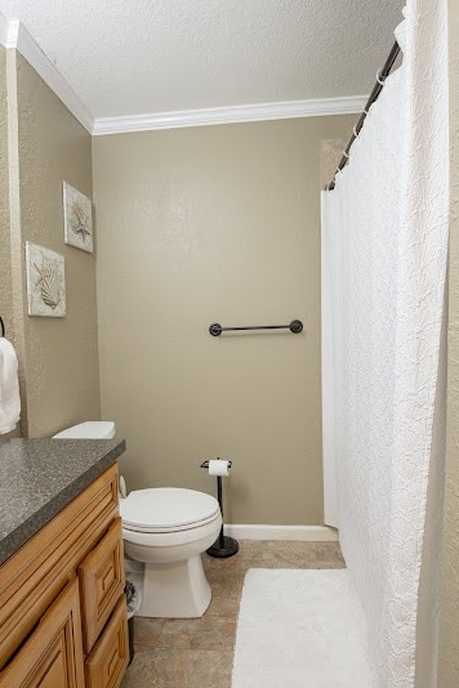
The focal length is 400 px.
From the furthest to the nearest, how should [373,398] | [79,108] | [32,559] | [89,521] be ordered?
[79,108] → [373,398] → [89,521] → [32,559]

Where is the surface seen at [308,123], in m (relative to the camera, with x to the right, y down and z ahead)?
(0.42, -1.17, 2.16)

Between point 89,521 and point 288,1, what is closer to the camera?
point 89,521

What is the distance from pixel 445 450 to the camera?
82cm

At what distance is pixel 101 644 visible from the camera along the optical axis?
1.06m

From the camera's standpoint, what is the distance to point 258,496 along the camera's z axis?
2.25 metres

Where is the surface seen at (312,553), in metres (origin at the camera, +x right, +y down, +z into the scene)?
(0.44, 1.11, 2.10)

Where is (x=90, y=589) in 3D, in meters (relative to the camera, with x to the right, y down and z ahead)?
(-0.36, 0.63, 1.01)

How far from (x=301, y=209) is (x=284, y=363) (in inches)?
33.0

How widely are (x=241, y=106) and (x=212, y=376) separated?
57.2 inches

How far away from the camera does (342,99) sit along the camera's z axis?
210 cm

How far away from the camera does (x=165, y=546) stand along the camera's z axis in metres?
1.53

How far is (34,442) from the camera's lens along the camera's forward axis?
1296 mm

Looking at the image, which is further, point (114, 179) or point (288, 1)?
point (114, 179)

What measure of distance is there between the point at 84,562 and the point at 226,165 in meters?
1.98

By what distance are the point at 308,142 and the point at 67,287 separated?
147 cm

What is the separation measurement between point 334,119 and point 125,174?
117 cm

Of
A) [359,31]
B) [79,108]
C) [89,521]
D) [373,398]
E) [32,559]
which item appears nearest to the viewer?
[32,559]

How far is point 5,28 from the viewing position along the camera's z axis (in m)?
1.53

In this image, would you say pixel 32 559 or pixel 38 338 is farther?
pixel 38 338

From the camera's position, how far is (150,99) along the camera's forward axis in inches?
81.2

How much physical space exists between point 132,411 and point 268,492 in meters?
0.90

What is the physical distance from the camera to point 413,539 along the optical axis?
0.87 m
